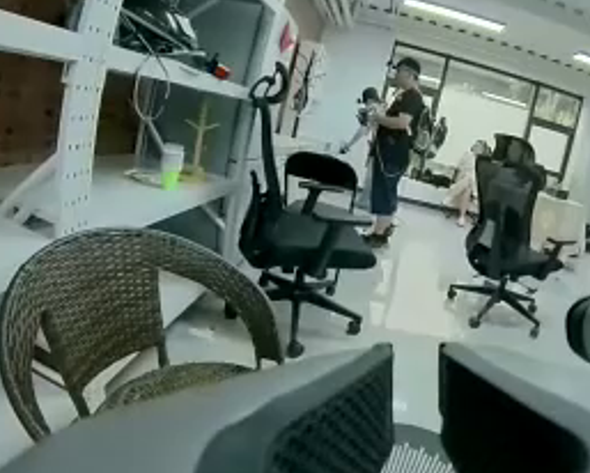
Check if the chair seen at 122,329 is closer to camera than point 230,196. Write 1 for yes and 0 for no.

1

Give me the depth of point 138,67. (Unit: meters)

0.82 metres

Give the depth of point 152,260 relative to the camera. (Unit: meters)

0.78 metres

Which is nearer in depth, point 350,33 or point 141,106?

point 141,106

